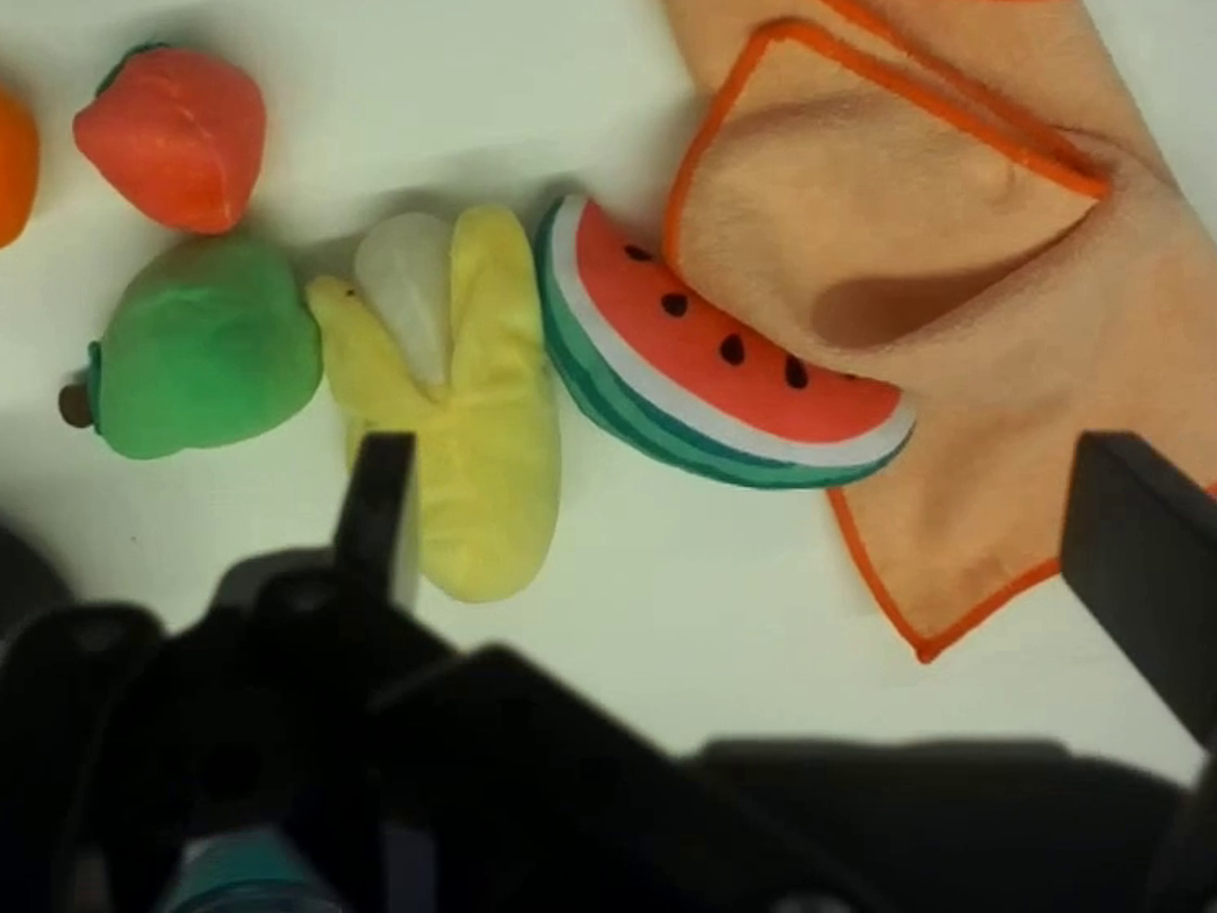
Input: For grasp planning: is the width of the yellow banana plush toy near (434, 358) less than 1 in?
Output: no
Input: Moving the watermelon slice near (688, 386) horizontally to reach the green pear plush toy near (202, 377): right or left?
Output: left
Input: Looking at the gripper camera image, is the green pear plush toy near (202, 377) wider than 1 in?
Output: yes
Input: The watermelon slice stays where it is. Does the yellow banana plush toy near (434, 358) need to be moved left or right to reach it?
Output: right
